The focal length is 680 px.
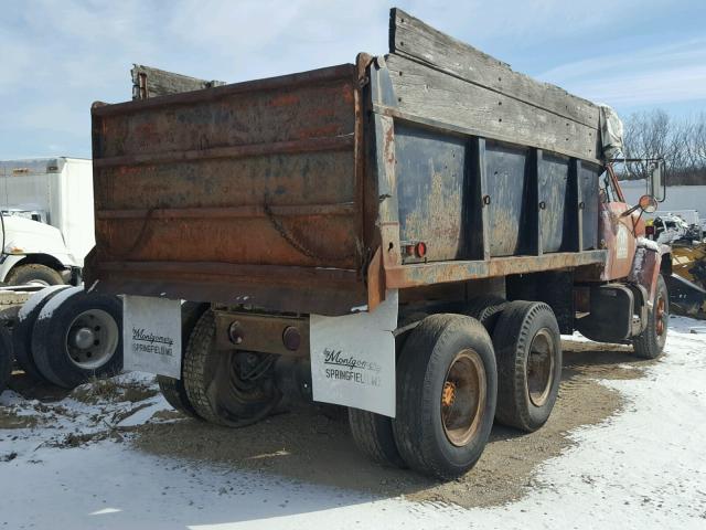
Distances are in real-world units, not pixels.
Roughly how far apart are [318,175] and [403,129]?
0.57 metres

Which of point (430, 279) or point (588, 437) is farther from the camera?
point (588, 437)

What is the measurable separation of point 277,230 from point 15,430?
3011mm

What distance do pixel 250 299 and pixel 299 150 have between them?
3.15 ft

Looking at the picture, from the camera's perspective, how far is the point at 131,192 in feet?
16.3

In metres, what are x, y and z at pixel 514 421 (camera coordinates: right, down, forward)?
(1.26, 1.21, 5.32)

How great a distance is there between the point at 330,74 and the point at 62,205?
9866mm

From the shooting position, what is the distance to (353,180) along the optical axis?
12.5 ft

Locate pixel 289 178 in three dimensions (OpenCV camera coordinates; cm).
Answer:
(-38, -53, 415)

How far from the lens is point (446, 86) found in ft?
14.5

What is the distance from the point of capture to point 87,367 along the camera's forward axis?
7055 millimetres

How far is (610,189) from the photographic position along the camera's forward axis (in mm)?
7605

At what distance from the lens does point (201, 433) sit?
5262 mm

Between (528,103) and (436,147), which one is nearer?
(436,147)

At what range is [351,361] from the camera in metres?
4.02

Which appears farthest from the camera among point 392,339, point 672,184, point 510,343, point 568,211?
point 672,184

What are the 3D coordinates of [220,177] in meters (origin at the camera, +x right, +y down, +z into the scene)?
(-0.87, -0.57, 4.47)

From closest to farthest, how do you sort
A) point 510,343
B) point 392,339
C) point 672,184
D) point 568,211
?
1. point 392,339
2. point 510,343
3. point 568,211
4. point 672,184

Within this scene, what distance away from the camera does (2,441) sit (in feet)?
17.1

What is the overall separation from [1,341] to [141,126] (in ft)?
9.63

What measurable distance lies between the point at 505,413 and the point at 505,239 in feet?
4.43

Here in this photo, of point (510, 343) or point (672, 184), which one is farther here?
point (672, 184)

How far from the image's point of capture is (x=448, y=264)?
4.36 m
